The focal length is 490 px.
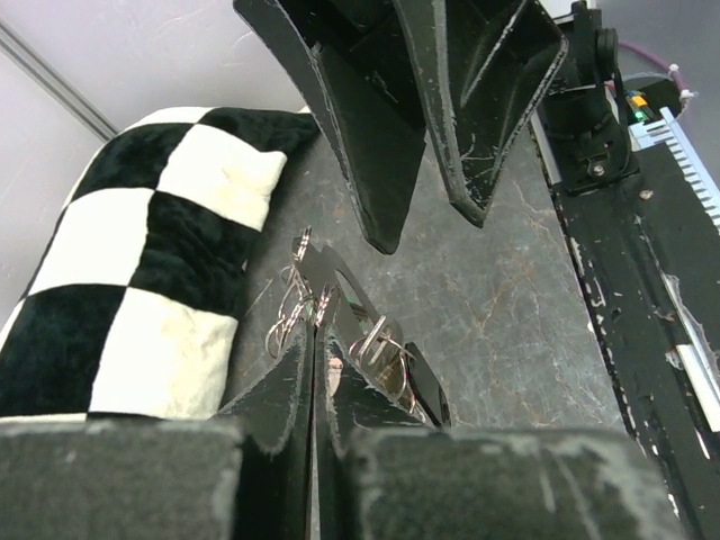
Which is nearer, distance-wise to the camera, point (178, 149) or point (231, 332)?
point (231, 332)

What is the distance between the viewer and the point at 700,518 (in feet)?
1.133

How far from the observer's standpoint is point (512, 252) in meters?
0.528

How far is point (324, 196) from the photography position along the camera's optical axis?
2.386 feet

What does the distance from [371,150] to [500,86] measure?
5.0 cm

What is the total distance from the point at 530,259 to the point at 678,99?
234 mm

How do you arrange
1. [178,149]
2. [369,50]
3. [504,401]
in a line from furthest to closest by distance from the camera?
[178,149] > [504,401] > [369,50]

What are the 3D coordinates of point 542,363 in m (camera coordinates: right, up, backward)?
(0.163, -0.084, -0.449)

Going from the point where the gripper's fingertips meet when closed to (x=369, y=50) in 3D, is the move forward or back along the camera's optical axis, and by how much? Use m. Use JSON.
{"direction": "forward", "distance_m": 0.049}

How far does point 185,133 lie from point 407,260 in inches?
14.85

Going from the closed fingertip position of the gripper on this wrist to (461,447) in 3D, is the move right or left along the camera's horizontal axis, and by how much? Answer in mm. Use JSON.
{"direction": "right", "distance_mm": 21}

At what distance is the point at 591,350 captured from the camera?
1.435ft

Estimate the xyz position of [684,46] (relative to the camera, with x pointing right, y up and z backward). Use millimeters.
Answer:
(364, 252, -575)

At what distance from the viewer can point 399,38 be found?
196 millimetres

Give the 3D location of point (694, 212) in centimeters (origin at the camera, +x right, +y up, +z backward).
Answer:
(30.0, 5.2, -46.0)

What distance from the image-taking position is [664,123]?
0.532 metres

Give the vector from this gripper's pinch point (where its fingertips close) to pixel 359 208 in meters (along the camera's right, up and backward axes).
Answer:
(0.013, 0.042, -0.030)

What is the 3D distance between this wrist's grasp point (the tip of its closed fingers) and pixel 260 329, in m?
0.503

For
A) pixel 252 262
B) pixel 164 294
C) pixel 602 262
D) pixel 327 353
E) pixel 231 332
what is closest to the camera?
pixel 327 353

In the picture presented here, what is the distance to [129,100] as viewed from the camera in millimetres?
886

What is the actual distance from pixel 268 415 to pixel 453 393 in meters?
0.413

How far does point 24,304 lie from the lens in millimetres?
571

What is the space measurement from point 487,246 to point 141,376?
39.7 centimetres

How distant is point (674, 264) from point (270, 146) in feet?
1.730

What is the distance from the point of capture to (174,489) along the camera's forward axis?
1.20 inches

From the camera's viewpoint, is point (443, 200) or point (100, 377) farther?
point (443, 200)

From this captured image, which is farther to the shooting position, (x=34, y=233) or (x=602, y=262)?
(x=34, y=233)
